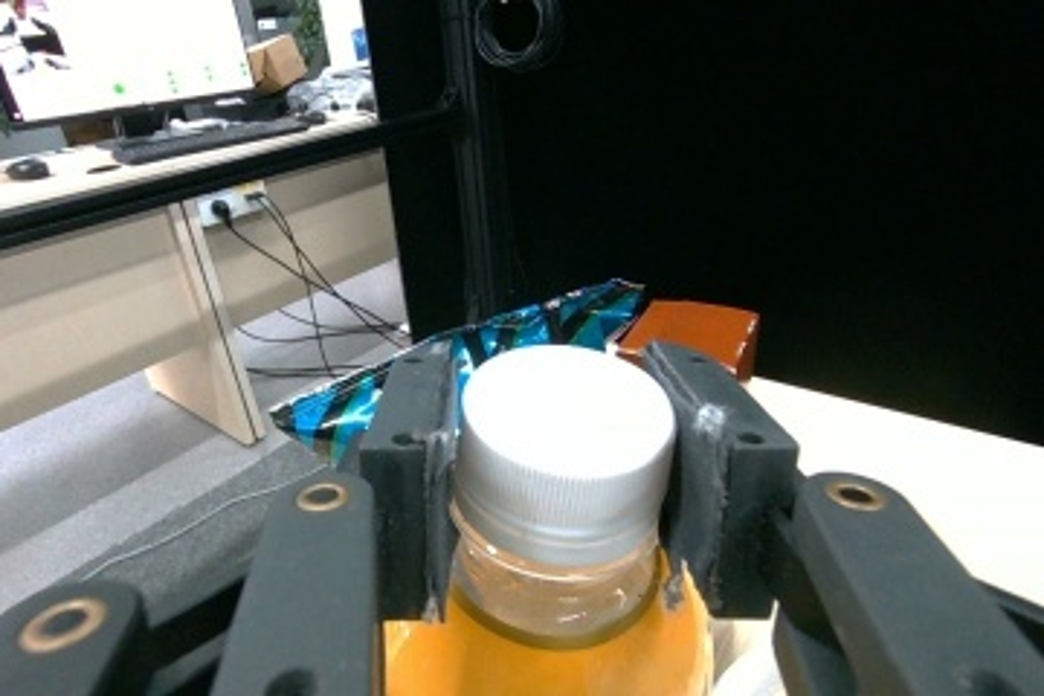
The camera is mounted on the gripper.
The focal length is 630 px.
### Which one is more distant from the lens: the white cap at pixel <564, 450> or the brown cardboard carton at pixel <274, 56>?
The brown cardboard carton

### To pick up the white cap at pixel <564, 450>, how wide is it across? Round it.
3 centimeters

